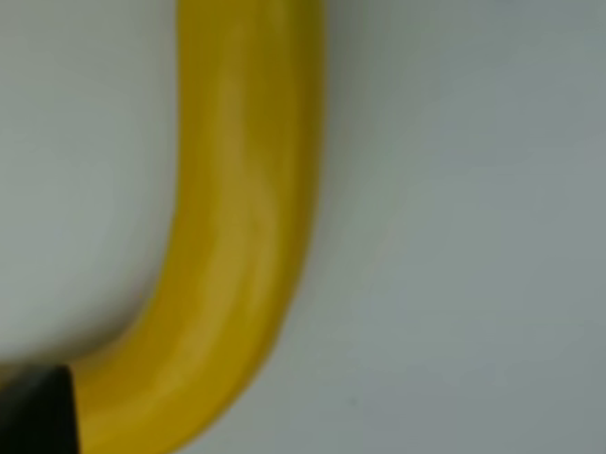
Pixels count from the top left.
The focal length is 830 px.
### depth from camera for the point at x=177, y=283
about 205 millimetres

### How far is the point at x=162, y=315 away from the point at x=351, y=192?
about 63 millimetres

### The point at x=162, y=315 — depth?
about 209 millimetres

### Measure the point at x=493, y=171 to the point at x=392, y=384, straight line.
about 73 millimetres

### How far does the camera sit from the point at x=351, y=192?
about 234 millimetres

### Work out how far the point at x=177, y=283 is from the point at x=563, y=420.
about 134 millimetres

